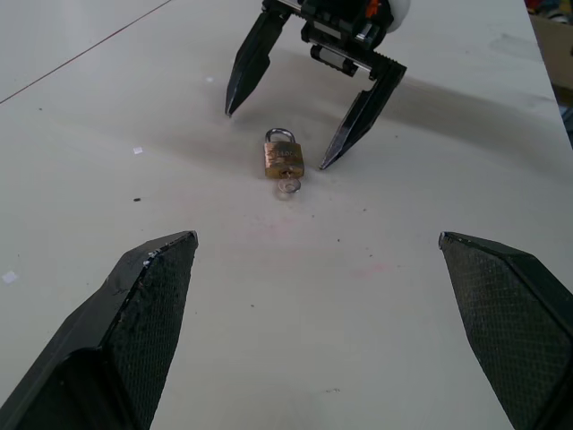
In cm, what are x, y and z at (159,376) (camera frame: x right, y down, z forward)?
(-2.7, 3.4, 7.4)

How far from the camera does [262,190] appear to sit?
202 mm

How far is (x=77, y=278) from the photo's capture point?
6.02 inches

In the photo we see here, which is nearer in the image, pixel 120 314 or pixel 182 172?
pixel 120 314

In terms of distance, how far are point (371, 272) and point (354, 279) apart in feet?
0.03

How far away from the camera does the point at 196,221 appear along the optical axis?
0.18 metres

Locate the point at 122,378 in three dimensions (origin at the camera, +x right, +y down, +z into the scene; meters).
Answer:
(-0.028, 0.028, 0.060)

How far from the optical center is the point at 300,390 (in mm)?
136

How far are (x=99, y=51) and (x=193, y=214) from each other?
0.19 m

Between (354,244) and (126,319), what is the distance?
140 millimetres

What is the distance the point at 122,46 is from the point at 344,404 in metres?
0.30

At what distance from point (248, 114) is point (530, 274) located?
8.10 inches

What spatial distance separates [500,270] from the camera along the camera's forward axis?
75mm

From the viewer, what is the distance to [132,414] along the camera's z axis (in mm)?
63

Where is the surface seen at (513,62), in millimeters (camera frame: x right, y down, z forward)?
(234, -160, 360)

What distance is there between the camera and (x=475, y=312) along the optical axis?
8.4 cm

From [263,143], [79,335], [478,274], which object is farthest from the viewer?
[263,143]

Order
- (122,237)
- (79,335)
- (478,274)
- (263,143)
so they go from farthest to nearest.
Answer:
(263,143)
(122,237)
(478,274)
(79,335)

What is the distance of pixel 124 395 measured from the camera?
61 millimetres

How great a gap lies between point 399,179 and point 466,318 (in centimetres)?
14.5

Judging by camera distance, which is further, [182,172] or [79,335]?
[182,172]

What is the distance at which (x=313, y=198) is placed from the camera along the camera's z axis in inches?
8.01

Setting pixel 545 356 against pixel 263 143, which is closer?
pixel 545 356
